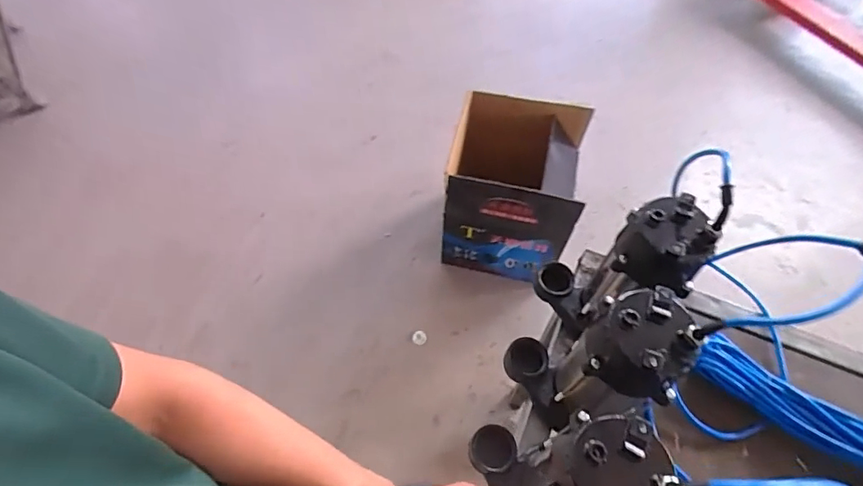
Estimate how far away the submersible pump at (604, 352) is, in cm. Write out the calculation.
Opposite edges: (524, 390), (692, 318)
True span ≈ 20.8 cm
Apparent span = √((692 - 524)² + (390 - 318)²) = 183 px
Focal length ≈ 480 px
Distance = focal length × true span / apparent span = 480 × 20.8 / 183 = 54.6 cm
